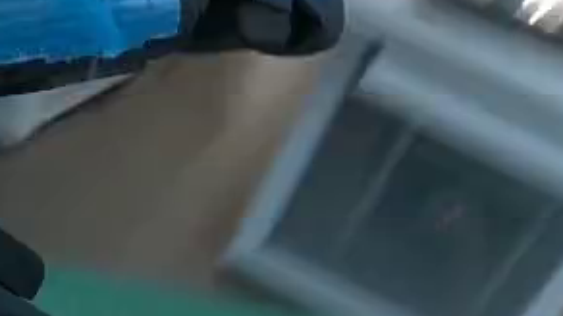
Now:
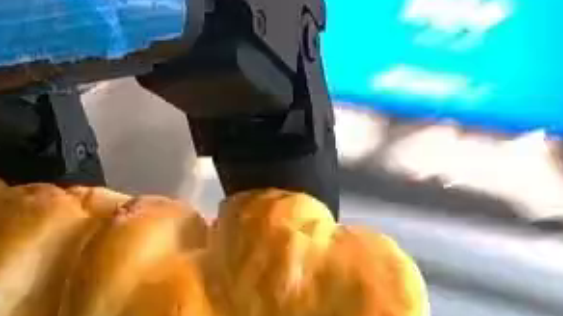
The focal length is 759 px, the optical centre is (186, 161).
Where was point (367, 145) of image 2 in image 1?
out of view
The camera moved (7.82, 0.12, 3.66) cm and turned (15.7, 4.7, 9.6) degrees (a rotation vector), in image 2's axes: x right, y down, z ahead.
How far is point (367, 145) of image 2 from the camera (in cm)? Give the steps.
Match in image 1: out of view, so can't triangulate
Estimated depth ≈ 132.8 cm
